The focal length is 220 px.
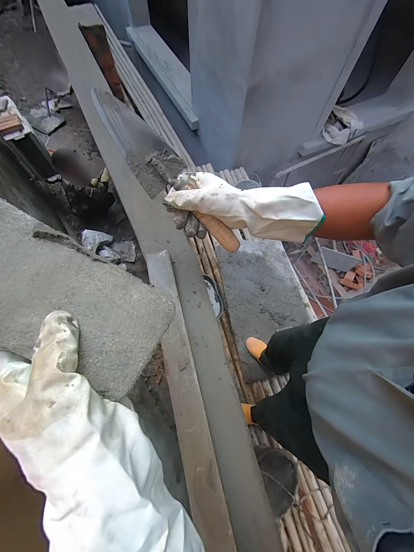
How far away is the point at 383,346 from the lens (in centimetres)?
23.3

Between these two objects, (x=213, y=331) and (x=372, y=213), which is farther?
(x=213, y=331)

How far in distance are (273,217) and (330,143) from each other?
2.455 meters

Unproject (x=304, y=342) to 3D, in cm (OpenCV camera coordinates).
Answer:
(28.3, 19.3, 62.4)

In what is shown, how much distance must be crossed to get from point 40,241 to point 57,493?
19.1 centimetres

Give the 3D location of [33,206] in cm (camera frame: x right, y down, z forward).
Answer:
(-174.2, -70.1, 216.6)

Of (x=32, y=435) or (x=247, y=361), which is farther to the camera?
(x=247, y=361)

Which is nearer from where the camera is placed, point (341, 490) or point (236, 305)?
point (341, 490)

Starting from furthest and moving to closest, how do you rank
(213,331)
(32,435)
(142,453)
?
(213,331) → (142,453) → (32,435)

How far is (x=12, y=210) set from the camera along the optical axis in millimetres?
201

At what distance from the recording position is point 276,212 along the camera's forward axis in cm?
33.6

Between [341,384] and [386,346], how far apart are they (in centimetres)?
8.7

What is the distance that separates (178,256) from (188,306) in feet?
0.403

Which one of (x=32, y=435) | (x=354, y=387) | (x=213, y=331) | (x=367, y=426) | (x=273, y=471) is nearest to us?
(x=32, y=435)

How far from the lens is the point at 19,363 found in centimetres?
17.5

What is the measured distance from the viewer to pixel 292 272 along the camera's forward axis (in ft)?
5.003

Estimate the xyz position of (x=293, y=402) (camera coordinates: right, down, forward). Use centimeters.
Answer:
(23.2, 33.9, 58.0)

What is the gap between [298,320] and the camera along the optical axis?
1387 millimetres

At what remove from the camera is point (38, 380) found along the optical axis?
0.147 meters

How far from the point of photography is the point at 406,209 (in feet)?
0.907

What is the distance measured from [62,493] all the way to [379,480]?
25.9 centimetres

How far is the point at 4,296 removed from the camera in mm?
178

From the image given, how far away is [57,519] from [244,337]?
1279mm
